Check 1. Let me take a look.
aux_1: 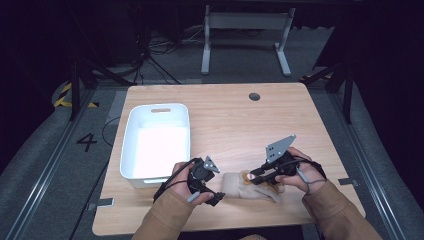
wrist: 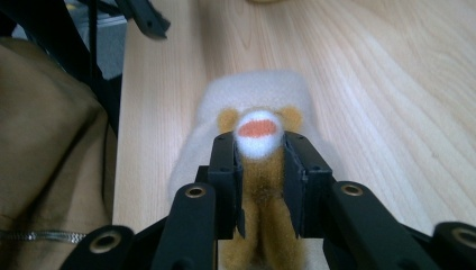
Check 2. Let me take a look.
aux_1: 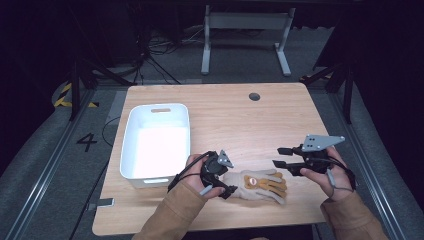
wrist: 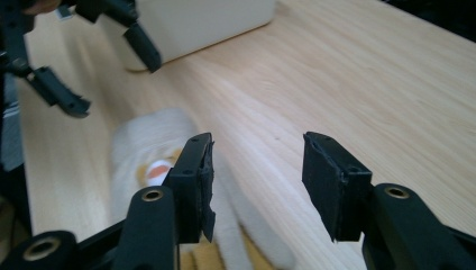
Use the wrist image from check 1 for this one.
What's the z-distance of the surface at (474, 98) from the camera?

17.9 centimetres

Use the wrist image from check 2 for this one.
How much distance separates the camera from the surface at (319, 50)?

35.7 centimetres

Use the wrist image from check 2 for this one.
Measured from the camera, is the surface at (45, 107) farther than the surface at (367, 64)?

no

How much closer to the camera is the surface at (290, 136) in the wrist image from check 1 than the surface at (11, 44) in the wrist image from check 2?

5.1 centimetres

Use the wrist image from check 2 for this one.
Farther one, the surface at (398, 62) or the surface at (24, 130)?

the surface at (398, 62)

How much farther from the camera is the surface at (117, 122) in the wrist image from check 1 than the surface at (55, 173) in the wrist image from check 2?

5.4 centimetres

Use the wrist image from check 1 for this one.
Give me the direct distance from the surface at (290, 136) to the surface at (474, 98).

17.6 centimetres

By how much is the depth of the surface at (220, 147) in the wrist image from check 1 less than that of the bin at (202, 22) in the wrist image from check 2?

23.5 centimetres

